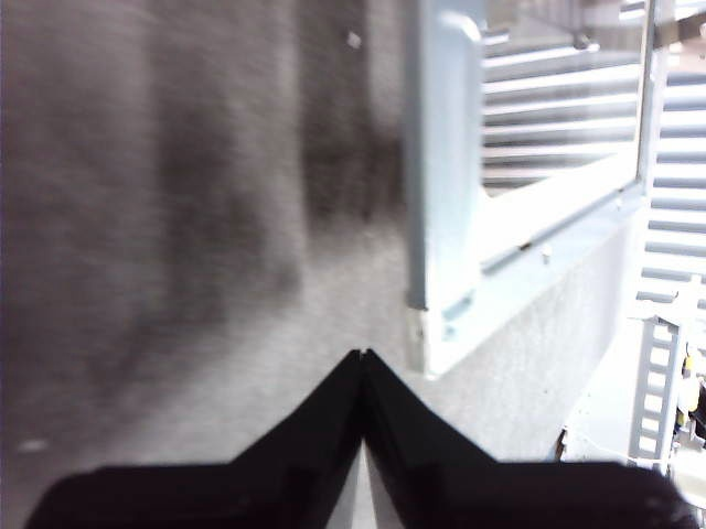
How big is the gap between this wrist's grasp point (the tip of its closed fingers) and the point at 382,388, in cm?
1.9

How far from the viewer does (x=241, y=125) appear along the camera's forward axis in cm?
12.6

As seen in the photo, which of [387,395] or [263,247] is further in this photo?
[263,247]

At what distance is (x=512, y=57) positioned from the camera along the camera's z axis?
0.247 metres

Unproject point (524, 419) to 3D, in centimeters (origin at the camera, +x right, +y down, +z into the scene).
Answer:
(11.7, 11.1, 36.0)

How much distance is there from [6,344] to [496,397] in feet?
0.884

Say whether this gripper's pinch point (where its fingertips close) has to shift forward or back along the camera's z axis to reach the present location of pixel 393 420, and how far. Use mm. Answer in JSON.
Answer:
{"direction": "back", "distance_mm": 32}

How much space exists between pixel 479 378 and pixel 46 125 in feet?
0.791

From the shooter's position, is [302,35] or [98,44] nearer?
[98,44]

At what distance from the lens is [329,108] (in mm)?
151

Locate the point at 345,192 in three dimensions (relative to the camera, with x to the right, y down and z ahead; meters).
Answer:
(-0.005, -0.024, 0.162)

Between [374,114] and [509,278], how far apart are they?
7.0 cm

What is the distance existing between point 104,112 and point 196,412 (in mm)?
74

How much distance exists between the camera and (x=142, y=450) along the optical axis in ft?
0.385

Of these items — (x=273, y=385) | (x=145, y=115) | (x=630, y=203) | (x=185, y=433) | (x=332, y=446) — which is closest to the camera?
(x=332, y=446)

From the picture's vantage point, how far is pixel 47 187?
9.4cm

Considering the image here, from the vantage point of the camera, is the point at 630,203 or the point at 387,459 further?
the point at 630,203

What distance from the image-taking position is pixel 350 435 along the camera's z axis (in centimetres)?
10.1

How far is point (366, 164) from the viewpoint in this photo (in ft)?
0.556

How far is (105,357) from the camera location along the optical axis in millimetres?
107

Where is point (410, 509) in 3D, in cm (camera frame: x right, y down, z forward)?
(0.7, 3.4, 7.0)

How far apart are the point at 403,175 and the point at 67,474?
0.450ft

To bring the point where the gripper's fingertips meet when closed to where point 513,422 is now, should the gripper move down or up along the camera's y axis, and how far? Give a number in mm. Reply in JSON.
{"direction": "down", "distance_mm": 78}

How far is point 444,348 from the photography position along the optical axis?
0.416 feet

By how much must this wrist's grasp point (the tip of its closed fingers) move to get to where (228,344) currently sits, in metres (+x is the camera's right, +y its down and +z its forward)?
(-0.036, -0.009, 0.010)

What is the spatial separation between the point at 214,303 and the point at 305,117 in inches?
2.30

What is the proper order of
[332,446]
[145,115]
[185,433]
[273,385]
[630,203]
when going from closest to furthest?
[332,446] → [145,115] → [185,433] → [273,385] → [630,203]
